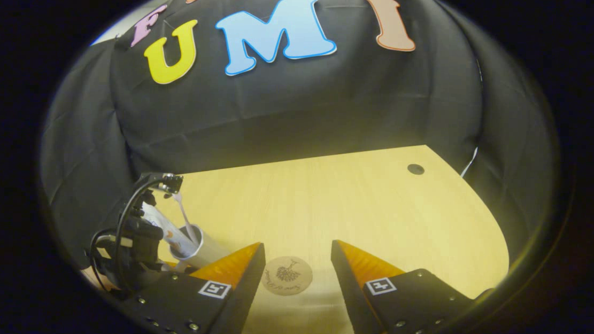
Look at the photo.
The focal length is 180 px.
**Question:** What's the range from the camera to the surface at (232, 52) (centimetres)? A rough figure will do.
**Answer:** 42 centimetres

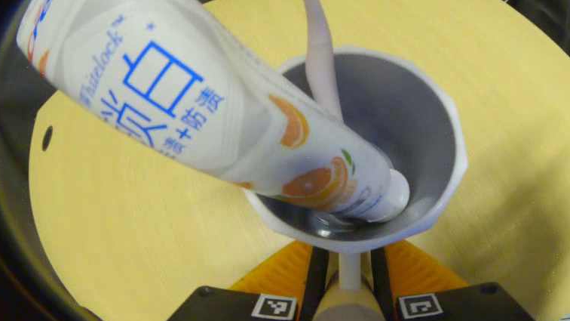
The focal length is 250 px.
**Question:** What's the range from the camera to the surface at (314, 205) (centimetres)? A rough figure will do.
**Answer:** 8 centimetres

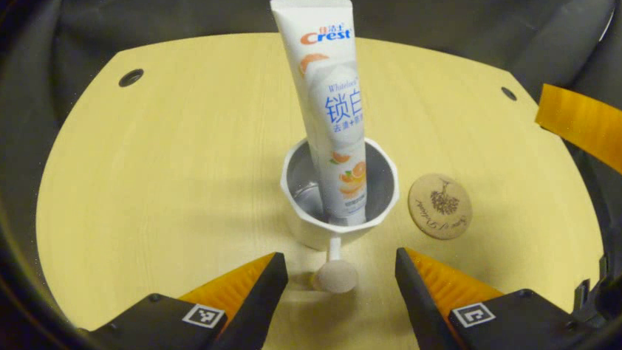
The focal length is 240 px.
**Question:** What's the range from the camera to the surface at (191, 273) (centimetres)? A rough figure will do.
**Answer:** 21 centimetres

